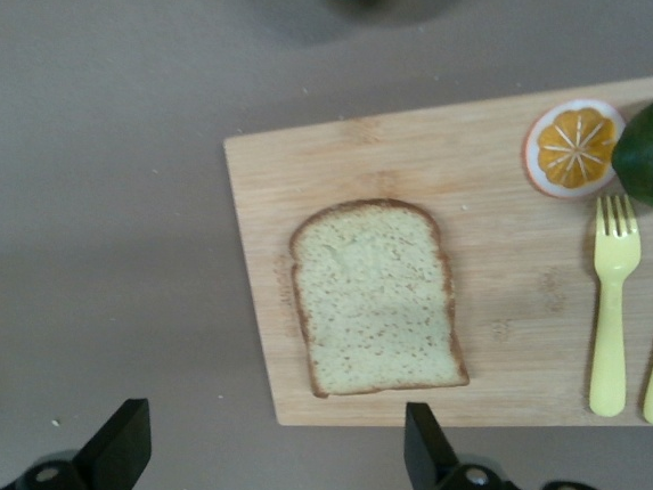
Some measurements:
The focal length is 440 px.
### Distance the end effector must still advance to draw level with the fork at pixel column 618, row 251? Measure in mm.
112 mm

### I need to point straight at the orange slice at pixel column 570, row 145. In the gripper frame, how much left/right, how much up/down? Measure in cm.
right: 16.8 cm, then up: 11.2 cm

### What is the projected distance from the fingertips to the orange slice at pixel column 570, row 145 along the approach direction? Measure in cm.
11.1 cm

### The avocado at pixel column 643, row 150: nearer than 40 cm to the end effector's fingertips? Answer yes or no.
yes

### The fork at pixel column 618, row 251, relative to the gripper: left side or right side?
right

